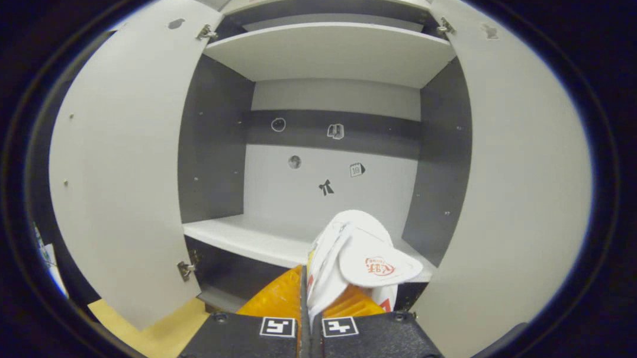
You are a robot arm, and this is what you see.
The distance between the lens and the white shoe @ (356, 258) is 12cm.
The cabinet @ (336, 52) lies at roughly 32cm from the camera.
The depth of point (338, 60) is 36cm.
Of point (428, 254) and point (215, 84), the one sitting further away is point (215, 84).
